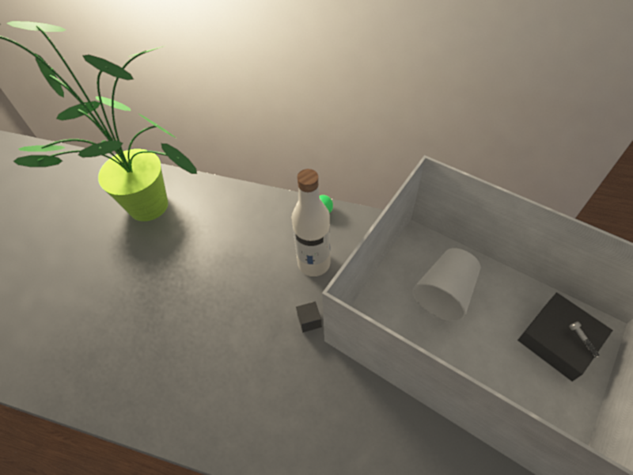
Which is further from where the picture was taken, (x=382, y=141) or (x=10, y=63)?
(x=10, y=63)

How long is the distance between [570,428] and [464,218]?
0.351 meters

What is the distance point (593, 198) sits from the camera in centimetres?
174.1

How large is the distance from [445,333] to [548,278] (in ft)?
0.674

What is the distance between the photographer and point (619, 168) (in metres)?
1.824

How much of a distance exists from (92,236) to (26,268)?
12.7 centimetres

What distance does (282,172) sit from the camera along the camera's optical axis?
145.4 centimetres

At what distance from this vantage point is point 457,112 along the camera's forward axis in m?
1.077

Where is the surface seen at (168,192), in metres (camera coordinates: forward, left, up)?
(0.925, 0.308, 0.093)

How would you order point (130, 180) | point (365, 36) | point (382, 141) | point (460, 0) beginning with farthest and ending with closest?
point (382, 141), point (365, 36), point (460, 0), point (130, 180)

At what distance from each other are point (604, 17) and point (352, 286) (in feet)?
2.254

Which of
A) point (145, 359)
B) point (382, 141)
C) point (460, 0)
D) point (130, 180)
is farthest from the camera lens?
point (382, 141)

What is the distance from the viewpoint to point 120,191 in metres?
0.796

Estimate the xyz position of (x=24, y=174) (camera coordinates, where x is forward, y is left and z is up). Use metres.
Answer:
(0.969, 0.635, 0.137)

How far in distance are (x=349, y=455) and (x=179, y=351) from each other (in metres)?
0.313

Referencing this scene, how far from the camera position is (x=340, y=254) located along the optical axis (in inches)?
32.51

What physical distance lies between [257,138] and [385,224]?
2.511 feet

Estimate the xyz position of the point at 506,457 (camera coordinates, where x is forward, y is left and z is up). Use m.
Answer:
(0.626, -0.267, -0.309)

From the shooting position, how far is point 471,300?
76.1cm

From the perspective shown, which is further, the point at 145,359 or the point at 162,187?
the point at 162,187

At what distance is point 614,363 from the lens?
2.269 feet

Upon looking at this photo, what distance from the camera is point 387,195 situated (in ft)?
4.571
